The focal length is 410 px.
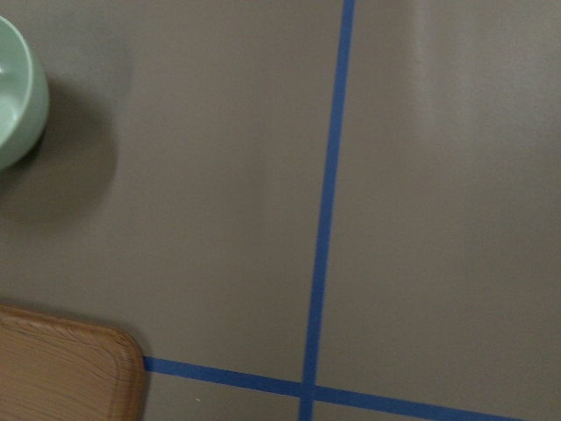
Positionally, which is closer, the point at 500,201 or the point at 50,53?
the point at 500,201

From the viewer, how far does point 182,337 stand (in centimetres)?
31.1

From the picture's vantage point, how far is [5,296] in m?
0.326

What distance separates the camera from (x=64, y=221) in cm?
33.6

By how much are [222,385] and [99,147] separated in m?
0.219

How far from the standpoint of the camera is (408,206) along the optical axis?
0.319 m

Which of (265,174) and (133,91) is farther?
(133,91)

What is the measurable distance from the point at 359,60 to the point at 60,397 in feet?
1.153

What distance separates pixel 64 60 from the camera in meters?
0.368

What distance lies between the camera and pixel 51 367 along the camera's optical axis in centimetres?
29.9

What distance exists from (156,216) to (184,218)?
23 millimetres

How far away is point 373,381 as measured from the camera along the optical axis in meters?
0.294

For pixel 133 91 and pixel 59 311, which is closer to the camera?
pixel 59 311

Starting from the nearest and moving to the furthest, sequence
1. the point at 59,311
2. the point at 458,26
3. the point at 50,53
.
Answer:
the point at 59,311
the point at 458,26
the point at 50,53

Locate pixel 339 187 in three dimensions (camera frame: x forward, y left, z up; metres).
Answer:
(0.326, -0.047, 0.021)

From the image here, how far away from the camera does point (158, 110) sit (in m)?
0.351

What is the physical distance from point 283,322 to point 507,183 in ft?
0.669

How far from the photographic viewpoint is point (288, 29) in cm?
35.9

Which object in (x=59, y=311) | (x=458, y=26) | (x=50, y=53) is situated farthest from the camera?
(x=50, y=53)

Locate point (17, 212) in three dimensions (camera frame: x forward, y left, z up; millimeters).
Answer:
(341, 221, 0)

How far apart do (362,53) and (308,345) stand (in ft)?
0.800

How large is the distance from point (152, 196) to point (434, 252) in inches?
8.96

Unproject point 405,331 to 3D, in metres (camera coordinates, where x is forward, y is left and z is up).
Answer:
(0.300, -0.092, -0.088)
